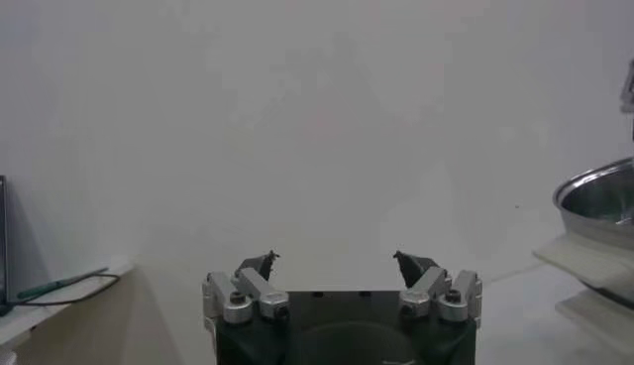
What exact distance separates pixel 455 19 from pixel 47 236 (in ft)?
2.838

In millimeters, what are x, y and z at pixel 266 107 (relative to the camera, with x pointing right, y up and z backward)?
(-94, 138, -591)

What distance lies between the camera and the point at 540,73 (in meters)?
0.599

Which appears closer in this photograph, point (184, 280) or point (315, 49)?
point (315, 49)

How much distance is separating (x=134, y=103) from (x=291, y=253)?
15.71 inches

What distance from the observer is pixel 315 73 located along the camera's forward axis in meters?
0.586

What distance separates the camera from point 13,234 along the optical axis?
62.1cm

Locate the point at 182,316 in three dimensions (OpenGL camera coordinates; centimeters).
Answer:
(-27.2, -26.5, -64.8)

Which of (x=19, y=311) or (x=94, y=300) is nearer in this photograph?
(x=19, y=311)

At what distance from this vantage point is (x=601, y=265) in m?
0.252

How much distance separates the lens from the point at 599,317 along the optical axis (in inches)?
10.80

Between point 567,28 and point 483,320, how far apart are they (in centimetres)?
54.5

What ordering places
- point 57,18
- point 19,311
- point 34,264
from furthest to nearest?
point 34,264 → point 57,18 → point 19,311

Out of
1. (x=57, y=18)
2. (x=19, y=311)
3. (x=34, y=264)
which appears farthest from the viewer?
(x=34, y=264)

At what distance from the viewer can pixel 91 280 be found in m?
0.552

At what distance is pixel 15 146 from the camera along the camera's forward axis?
59.4 centimetres

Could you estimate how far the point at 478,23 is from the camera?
1.916 ft

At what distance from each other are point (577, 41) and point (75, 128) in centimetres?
93.3

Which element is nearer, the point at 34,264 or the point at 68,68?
the point at 68,68

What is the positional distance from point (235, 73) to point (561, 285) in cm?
69.0

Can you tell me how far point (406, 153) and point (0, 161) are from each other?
75.5cm

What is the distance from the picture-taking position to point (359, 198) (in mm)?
621

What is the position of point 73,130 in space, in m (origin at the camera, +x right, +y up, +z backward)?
(-0.448, 0.098, -0.590)
